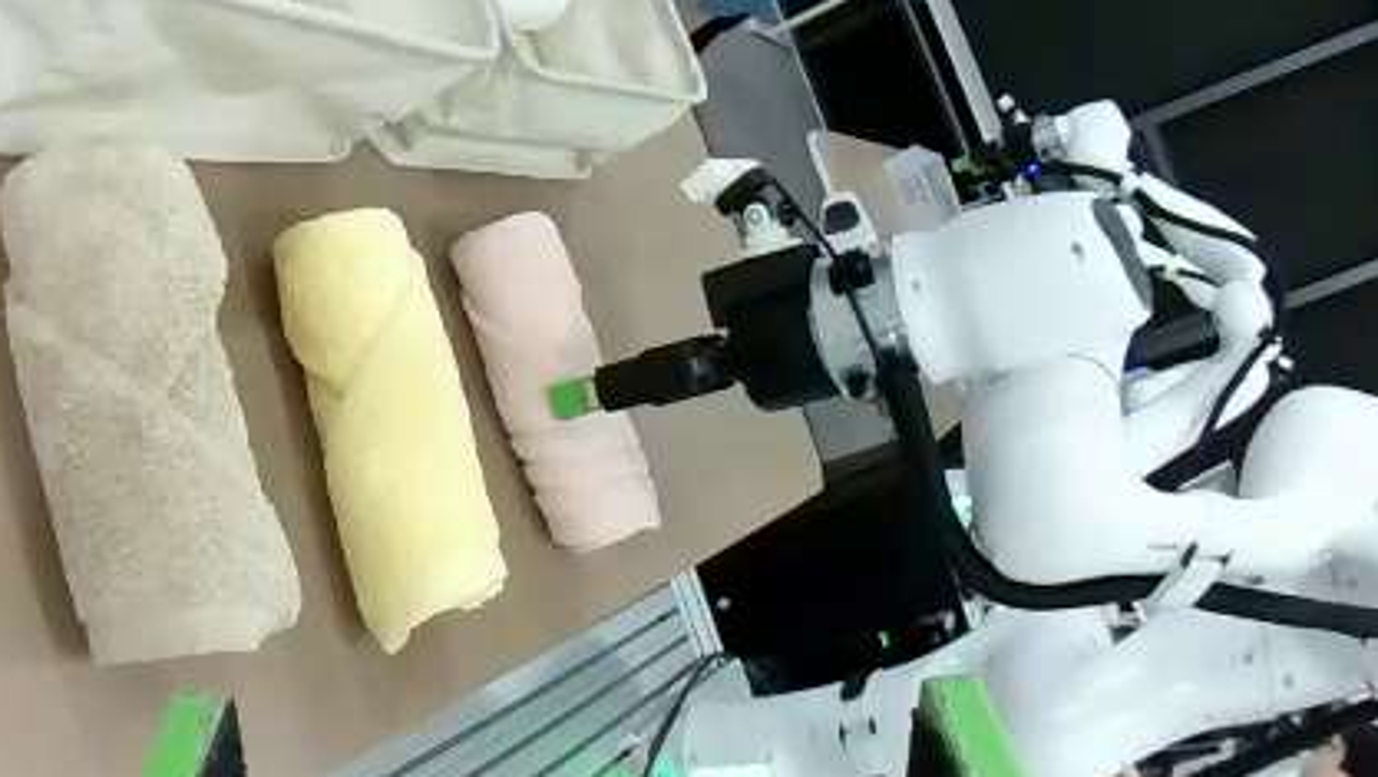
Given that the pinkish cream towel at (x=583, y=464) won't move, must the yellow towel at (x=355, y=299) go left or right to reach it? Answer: Right.
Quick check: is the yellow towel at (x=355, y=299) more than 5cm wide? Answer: Yep.
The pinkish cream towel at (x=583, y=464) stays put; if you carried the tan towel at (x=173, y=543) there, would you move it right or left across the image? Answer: Right.
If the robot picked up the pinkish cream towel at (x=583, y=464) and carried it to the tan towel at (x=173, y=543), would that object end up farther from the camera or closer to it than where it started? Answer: Closer.
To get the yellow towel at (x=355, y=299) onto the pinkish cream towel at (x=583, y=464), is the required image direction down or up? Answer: Down.
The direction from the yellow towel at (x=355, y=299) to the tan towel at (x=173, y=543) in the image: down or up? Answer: Down.
